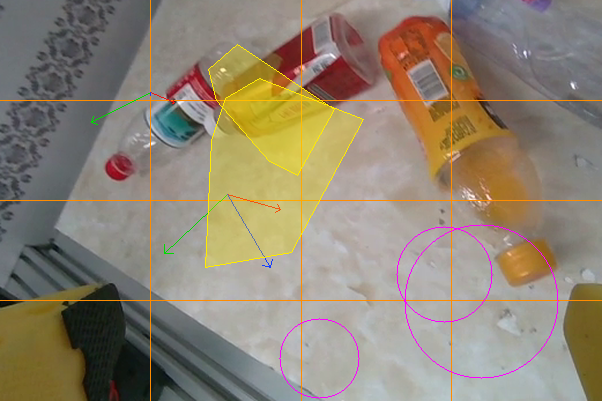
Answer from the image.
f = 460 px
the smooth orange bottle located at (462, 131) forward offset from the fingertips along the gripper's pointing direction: 19.2 cm
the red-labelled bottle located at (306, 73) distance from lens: 39.2 cm
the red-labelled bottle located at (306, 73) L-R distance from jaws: left 2.9 cm
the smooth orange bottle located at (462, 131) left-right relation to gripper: right
